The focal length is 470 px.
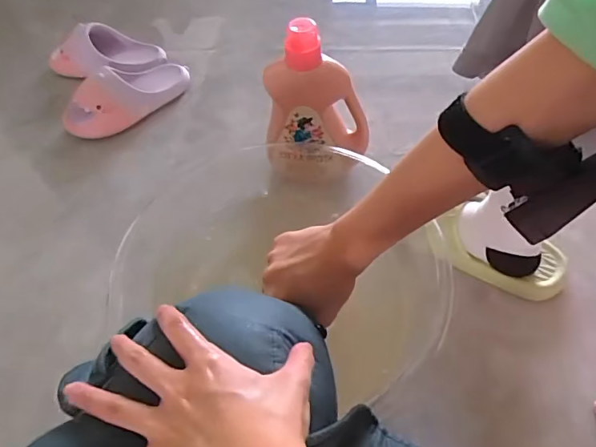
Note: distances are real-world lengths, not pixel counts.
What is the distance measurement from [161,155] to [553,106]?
2.105 feet

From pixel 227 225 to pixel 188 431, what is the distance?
1.229 feet

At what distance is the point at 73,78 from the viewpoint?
2.985ft

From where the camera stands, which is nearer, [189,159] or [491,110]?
[491,110]

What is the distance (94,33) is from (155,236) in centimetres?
52.5

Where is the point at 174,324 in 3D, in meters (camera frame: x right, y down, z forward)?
(-0.075, 0.061, 0.283)

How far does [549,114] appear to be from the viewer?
243mm

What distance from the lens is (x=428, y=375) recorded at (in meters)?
0.52

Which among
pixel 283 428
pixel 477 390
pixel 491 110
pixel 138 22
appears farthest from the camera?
pixel 138 22

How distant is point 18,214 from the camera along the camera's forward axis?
0.72m

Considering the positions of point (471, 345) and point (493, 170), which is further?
point (471, 345)

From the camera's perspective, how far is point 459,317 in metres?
0.55

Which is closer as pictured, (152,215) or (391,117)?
(152,215)

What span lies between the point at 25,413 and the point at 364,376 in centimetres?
40.2

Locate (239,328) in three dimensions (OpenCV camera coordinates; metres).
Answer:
(-0.037, 0.066, 0.295)

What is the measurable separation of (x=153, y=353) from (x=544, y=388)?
1.417 ft

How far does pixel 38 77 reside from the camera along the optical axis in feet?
3.05

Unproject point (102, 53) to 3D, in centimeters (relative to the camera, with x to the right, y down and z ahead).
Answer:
(-37.0, -32.3, 88.9)

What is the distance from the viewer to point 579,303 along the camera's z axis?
1.852 feet

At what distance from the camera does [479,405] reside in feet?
1.65

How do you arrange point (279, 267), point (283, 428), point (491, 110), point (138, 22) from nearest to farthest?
point (283, 428) < point (491, 110) < point (279, 267) < point (138, 22)

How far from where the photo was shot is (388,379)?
52.5 cm

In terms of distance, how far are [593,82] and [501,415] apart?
0.39 m
